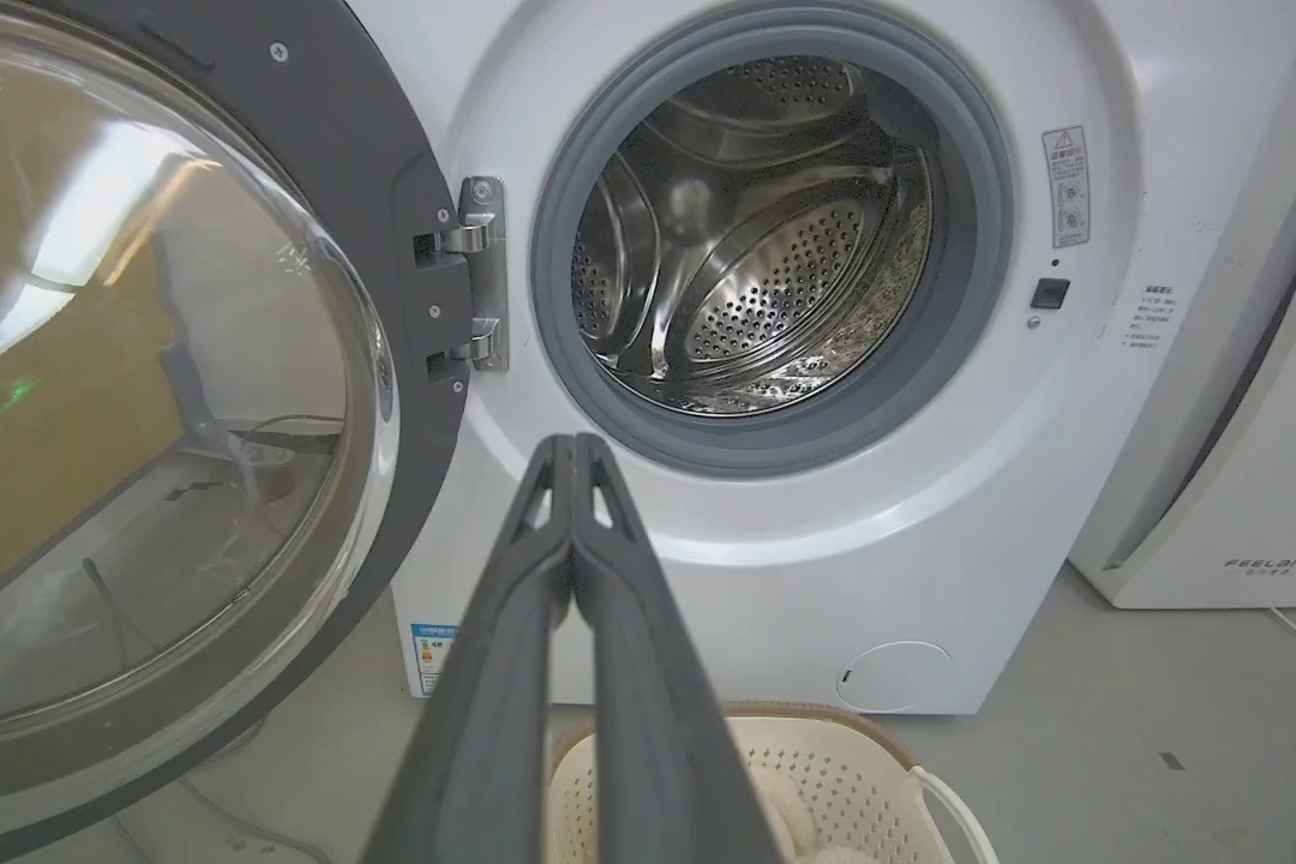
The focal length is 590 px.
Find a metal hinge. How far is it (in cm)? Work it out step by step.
Location: (475, 238)
Edges: (469, 177), (476, 368)
Span in pixels = √((476 − 469)² + (368 − 177)²) = 191 px
True span ≈ 13.5 cm
Depth = focal length × true span / span in pixels = 590 × 13.5 / 191 = 41.7 cm
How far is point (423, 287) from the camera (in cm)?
34.9
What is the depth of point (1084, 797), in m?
0.551
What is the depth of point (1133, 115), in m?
0.340
